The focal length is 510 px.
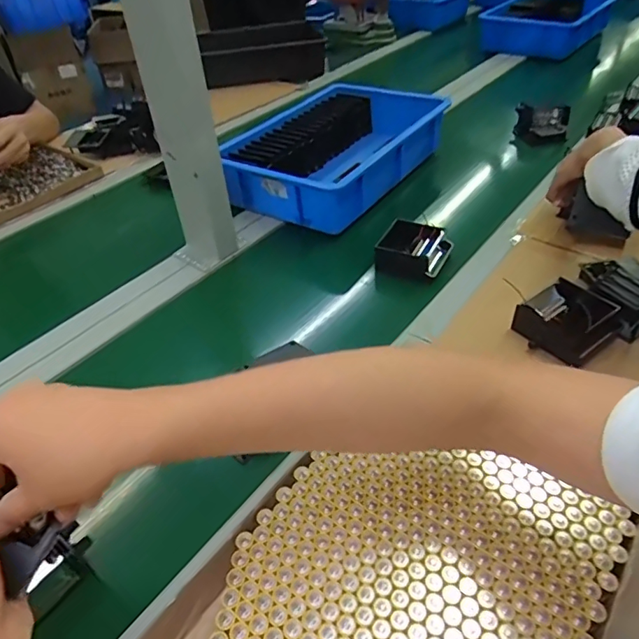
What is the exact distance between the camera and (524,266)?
2.433ft

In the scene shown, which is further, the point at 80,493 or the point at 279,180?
the point at 279,180

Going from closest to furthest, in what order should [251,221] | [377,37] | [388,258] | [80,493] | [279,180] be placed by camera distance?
[80,493], [388,258], [279,180], [251,221], [377,37]

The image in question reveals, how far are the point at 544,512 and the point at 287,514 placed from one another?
8.10 inches

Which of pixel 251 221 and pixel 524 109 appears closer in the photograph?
pixel 251 221

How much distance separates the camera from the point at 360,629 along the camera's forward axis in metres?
0.36

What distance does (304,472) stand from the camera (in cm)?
44.7

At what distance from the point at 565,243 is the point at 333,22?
50.39 inches

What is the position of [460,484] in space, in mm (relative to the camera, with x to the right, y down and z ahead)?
(118, 138, 432)

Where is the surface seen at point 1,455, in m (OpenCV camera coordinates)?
(-0.197, 0.084, 0.319)

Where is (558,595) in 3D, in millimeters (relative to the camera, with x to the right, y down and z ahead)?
(170, 196, 366)

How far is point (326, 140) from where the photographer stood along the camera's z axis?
1.01 m

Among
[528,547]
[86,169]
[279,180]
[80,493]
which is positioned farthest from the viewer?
[86,169]

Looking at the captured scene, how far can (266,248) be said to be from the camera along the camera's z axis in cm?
84.6

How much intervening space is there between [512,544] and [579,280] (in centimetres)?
42.0

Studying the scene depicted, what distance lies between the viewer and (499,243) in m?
0.78

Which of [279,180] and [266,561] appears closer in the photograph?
[266,561]

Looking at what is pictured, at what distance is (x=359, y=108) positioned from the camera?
40.93 inches

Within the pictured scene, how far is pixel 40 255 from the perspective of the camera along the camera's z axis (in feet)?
3.94

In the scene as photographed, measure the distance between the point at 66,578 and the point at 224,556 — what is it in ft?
0.49

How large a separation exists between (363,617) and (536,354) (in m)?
0.37

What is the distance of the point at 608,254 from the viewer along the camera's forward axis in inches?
28.91

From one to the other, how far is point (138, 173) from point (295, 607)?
849 millimetres
